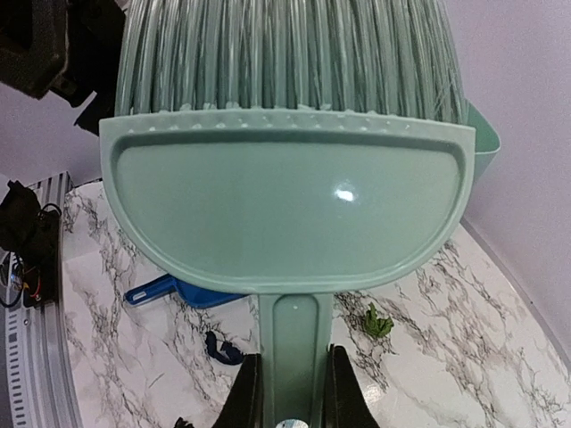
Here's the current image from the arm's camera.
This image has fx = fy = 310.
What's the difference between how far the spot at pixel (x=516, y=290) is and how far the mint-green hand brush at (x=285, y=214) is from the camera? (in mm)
346mm
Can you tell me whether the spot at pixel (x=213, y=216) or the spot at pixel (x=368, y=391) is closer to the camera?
The spot at pixel (x=213, y=216)
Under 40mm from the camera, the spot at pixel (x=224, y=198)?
No
